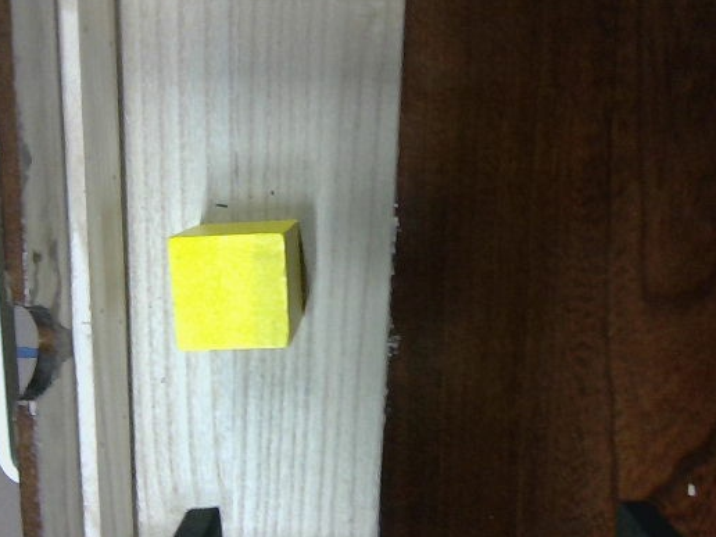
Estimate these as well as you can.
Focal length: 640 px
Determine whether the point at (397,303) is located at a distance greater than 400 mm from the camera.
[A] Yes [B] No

[B] No

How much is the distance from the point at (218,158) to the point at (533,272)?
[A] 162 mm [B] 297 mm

[A] 162 mm

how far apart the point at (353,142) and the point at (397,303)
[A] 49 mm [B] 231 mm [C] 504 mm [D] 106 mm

[D] 106 mm

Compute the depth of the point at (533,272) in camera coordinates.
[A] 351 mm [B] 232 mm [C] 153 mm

[B] 232 mm

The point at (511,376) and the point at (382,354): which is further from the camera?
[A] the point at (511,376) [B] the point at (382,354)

[B] the point at (382,354)

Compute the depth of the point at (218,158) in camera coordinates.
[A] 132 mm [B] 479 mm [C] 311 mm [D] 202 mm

[C] 311 mm

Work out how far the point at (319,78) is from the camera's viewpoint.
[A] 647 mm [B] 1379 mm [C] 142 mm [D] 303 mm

[D] 303 mm

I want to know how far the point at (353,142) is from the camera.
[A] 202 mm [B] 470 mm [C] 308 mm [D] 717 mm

[C] 308 mm

